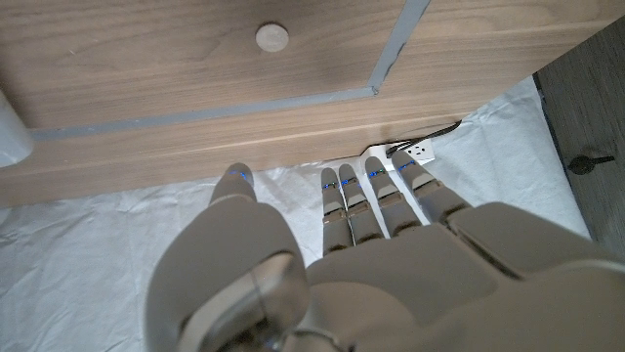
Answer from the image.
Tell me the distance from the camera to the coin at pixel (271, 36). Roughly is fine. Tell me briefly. Roughly 16 centimetres from the viewpoint.
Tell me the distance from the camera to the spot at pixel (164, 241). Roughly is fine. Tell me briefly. Roughly 47 centimetres from the viewpoint.
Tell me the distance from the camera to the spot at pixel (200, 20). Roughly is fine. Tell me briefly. Roughly 14 centimetres from the viewpoint.
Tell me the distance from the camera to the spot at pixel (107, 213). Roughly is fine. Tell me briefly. Roughly 48 centimetres from the viewpoint.
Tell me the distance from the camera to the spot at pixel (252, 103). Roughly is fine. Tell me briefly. Roughly 24 centimetres from the viewpoint.
